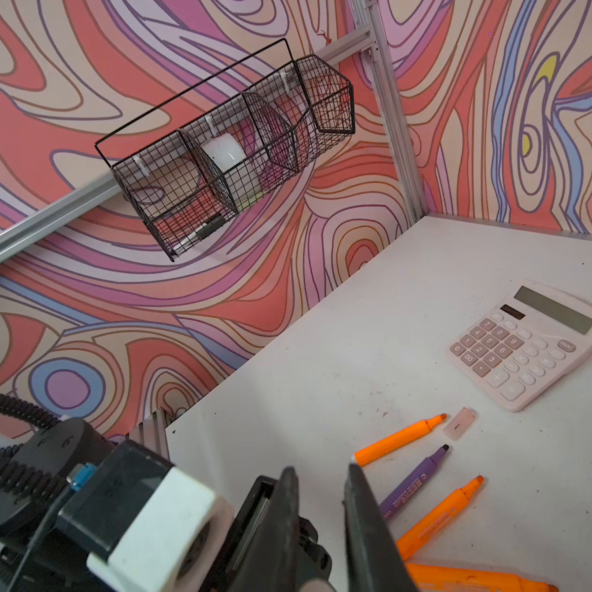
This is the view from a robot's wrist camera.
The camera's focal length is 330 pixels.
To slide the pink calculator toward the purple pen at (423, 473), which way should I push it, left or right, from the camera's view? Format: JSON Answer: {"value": "left"}
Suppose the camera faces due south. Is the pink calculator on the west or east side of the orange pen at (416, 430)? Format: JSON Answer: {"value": "west"}
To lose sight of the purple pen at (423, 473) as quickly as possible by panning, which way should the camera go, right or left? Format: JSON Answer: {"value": "left"}
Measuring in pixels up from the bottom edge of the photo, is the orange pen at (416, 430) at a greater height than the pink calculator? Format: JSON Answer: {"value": "no"}
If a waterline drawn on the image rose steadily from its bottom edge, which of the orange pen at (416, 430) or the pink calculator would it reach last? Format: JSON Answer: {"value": "the pink calculator"}
